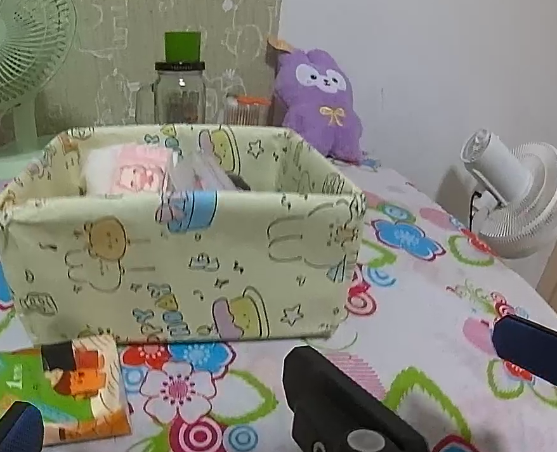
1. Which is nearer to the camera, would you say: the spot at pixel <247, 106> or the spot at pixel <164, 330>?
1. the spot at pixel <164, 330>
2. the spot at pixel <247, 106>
1. the spot at pixel <164, 330>
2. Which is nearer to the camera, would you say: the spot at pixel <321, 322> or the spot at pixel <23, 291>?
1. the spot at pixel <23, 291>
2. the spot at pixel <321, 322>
1. the spot at pixel <23, 291>
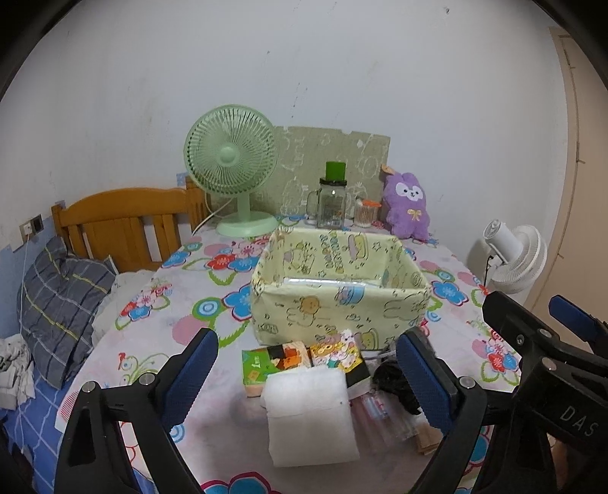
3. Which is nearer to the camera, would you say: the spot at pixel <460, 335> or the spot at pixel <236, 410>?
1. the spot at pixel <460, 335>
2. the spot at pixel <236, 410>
2. the spot at pixel <236, 410>
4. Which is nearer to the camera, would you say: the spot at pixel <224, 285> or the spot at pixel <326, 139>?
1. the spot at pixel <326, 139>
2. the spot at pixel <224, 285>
2. the spot at pixel <224, 285>
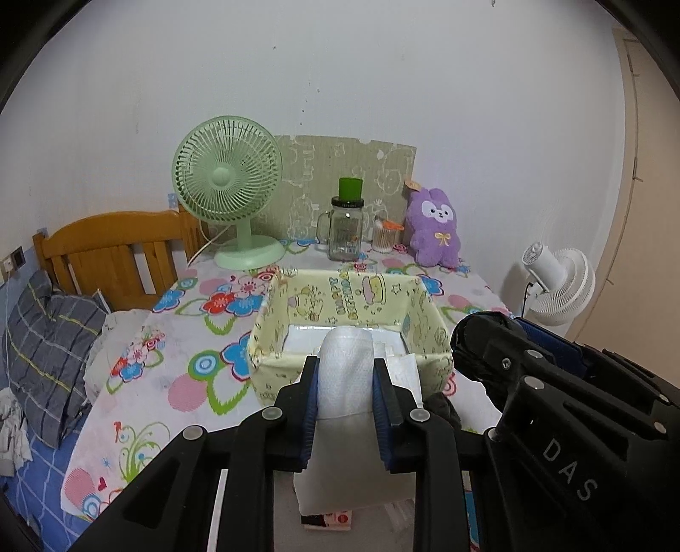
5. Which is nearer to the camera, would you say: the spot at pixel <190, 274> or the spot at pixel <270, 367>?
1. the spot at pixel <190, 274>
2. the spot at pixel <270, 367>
2. the spot at pixel <270, 367>
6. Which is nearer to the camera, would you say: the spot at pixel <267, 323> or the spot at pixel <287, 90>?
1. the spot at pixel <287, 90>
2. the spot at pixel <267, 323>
2. the spot at pixel <267, 323>
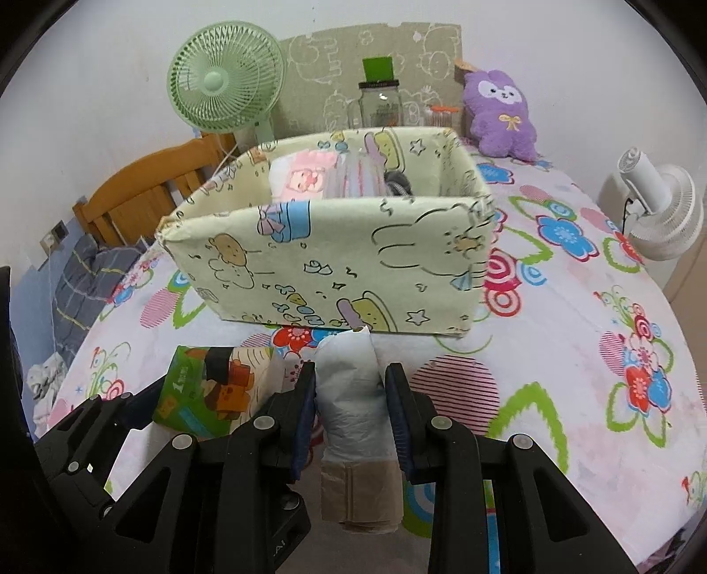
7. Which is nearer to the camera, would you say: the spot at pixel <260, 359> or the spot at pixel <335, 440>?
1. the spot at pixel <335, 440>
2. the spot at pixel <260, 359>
1. the spot at pixel <335, 440>
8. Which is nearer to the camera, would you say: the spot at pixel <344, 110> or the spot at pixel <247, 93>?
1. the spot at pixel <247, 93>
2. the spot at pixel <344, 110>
1. the spot at pixel <247, 93>
